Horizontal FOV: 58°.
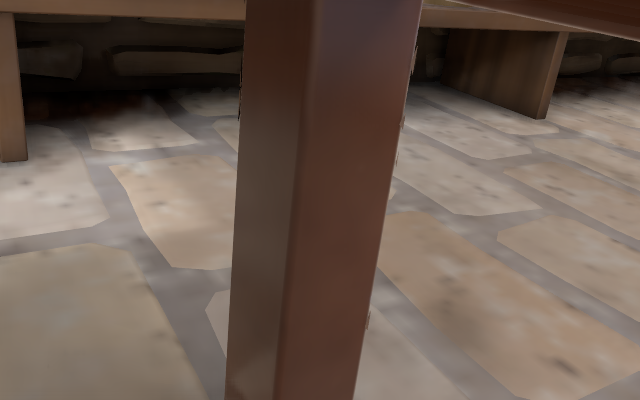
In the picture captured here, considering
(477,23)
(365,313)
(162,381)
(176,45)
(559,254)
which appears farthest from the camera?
(176,45)

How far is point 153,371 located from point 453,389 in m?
0.16

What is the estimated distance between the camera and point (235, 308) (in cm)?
22.6

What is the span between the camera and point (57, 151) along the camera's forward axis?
549 mm

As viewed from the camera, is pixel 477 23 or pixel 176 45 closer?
pixel 477 23

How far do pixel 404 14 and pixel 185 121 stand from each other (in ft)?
1.80

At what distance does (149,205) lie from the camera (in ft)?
1.53

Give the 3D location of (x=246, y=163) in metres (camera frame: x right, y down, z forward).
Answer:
(-0.025, -0.013, 0.200)

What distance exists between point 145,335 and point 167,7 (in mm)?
322

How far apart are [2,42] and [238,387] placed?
38.4 centimetres

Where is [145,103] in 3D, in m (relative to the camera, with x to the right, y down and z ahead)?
(-0.216, -0.119, 0.720)

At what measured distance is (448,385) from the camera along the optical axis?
1.026 ft

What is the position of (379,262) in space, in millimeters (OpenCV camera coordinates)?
(44, 46, 426)

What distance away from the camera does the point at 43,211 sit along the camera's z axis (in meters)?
0.44

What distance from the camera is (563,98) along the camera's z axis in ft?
3.38

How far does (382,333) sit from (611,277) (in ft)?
0.69

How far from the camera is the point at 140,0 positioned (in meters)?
0.51

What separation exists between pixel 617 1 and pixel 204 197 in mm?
426

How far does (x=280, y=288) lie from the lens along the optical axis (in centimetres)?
18.9

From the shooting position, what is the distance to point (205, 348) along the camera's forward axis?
321mm

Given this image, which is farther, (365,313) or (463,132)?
(463,132)

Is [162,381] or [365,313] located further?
[162,381]

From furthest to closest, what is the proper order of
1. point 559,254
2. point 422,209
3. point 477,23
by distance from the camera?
point 477,23 → point 422,209 → point 559,254
